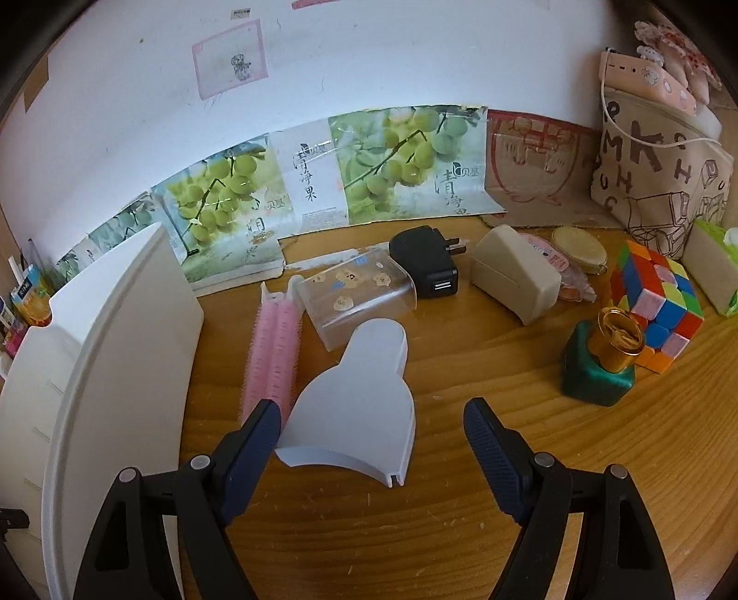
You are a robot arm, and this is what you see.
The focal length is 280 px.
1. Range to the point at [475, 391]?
Close to 0.137 m.
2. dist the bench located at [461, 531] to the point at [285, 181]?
It comes to 0.315 m.
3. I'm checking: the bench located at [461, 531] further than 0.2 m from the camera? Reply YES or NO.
NO.
